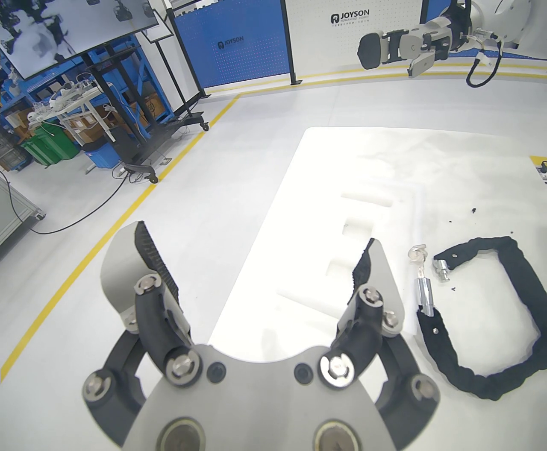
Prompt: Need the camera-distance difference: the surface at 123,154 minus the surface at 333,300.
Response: 5.4 ft.

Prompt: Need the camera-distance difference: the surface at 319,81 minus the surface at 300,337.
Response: 7.8 ft.

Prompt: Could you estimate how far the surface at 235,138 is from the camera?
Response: 7.0 ft.

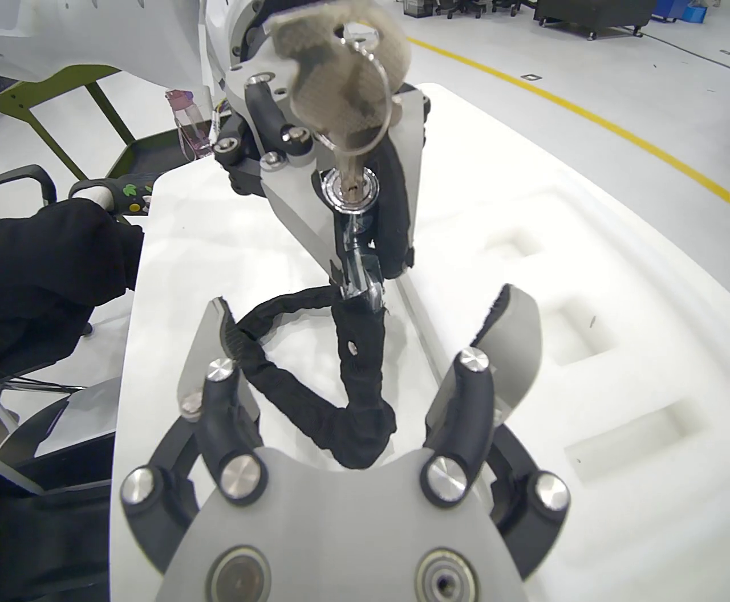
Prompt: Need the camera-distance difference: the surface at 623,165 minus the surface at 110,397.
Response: 2.1 ft.

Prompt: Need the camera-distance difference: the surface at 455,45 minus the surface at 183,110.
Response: 5.1 ft.

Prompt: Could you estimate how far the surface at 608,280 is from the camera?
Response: 0.7 ft.

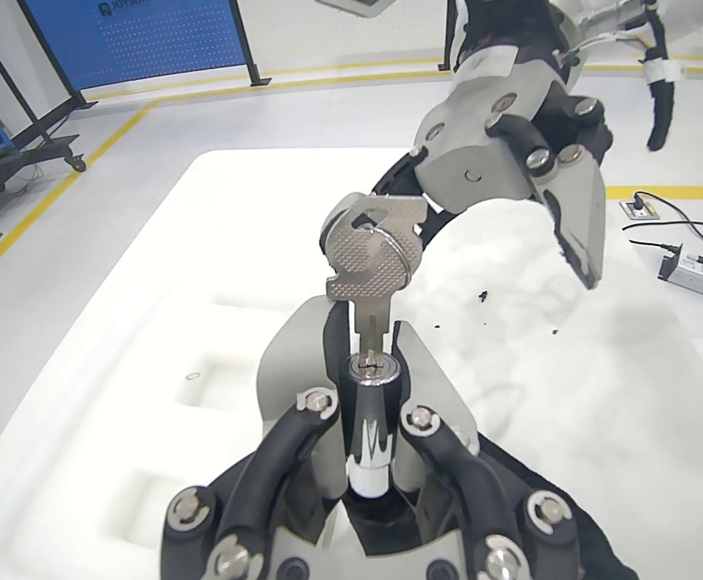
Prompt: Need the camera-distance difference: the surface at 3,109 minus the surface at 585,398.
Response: 7.3 ft.

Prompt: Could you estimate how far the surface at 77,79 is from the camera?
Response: 10.1 ft.

